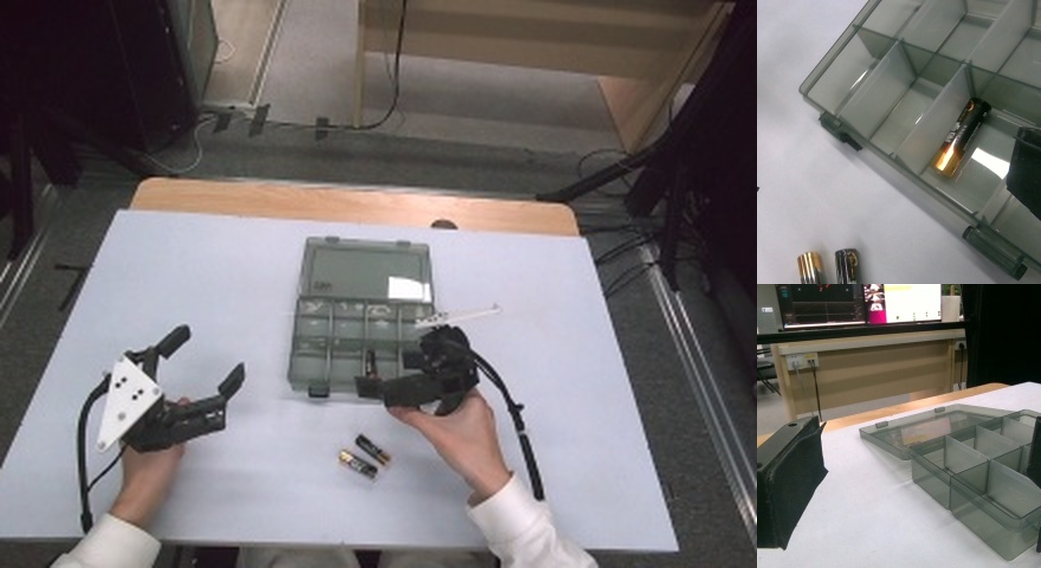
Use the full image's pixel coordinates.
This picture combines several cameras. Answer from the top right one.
How far apart are the spot at pixel (763, 37) and the spot at pixel (758, 259) in real space, point to point?
=> About 0.268 m.
How far apart are the spot at pixel (915, 238) and the spot at pixel (987, 132) in real space, point to point?
=> About 0.077 m.
How far apart are the spot at pixel (840, 193) and the spot at pixel (916, 199) in real space, point to point?
=> About 0.057 m.
How much distance separates the camera from the spot at pixel (916, 199)?
=> About 0.164 m.
The spot at pixel (987, 132) — depth?
=> About 0.166 m.
